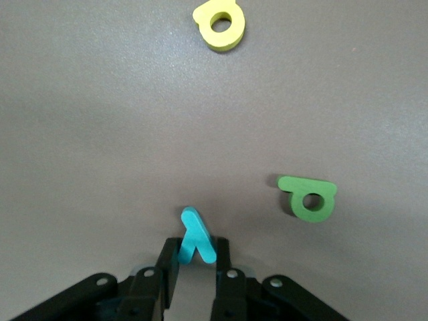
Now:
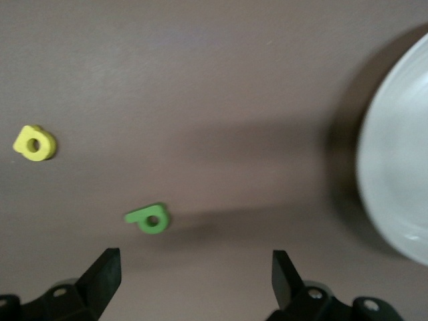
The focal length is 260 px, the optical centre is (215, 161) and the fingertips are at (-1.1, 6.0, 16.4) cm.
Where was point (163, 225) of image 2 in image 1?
[324, 215]
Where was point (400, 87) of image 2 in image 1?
out of view
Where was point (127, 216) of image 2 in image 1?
[284, 178]
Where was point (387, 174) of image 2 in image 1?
out of view
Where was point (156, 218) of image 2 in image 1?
[318, 200]
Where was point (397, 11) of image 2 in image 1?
out of view
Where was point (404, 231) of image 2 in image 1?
out of view
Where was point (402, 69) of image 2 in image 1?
out of view
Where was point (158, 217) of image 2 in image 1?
[323, 200]
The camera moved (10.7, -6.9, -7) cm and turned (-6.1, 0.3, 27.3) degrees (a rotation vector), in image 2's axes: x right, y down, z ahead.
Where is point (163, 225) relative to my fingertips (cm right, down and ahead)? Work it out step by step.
Match in image 1: (324, 215)
Lens distortion: small
Without the rotation = (324, 215) rotated by (6.1, -0.3, -27.3) degrees = (328, 133)
Shift in x = 328 − 163 = 165 px
Pixels from centre = 328 − 215 = 113 px
Depth = (focal length × move right − pixels from centre × move ahead) / shift = (260 × 10.7 − 113 × (-7)) / 165 = (2782 − (-791)) / 165 = 3573 / 165 = 21.7 cm
Right of the camera = (x − centre x) × depth / focal length = (163 − 215) × 21.7 / 260 = -4.3 cm
Down from the camera = (y − centre y) × depth / focal length = (225 − 161) × 21.7 / 260 = 5.3 cm
From the fingertips = (right, down, depth) − fingertips = (-4.3, 5.3, 21.7) − (-1.1, 6.0, 16.4) = (-3.2, -0.7, 5.3) cm
Would closing now pinch that exact spot? no
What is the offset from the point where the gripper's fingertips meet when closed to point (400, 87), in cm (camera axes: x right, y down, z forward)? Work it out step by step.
Match in image 1: out of view, so can't triangulate
Depth by eye ≈ 18.4 cm
Right of the camera ≈ 13.3 cm
Down from the camera ≈ -5.3 cm
From the fingertips = (right, down, depth) − fingertips = (13.3, -5.3, 18.4) − (-1.1, 6.0, 16.4) = (14.4, -11.3, 2.0) cm
Would closing now pinch that exact spot? no
